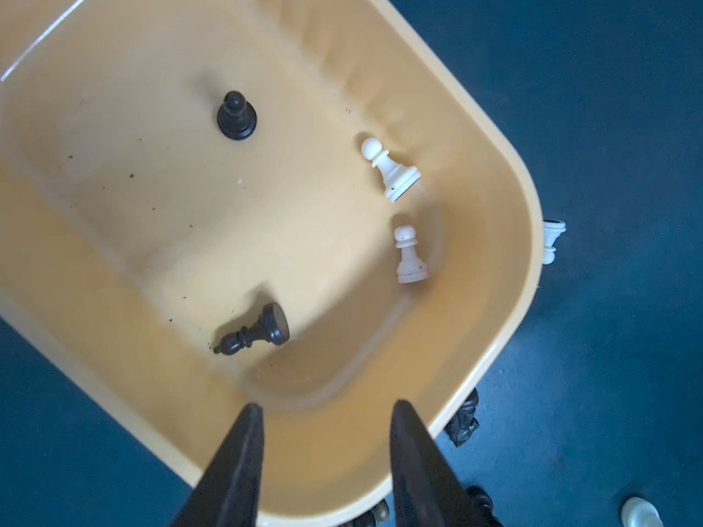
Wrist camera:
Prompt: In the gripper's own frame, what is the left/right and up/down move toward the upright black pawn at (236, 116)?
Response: 4cm left and 5cm up

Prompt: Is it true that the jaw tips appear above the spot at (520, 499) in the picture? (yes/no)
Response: yes

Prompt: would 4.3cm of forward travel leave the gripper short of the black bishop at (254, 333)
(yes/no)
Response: yes

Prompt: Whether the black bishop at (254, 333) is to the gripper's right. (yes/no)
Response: no

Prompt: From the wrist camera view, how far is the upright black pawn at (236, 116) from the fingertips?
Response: approx. 13cm

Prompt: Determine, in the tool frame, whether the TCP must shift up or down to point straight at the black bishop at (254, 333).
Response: down

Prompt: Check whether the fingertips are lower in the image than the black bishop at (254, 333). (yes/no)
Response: yes

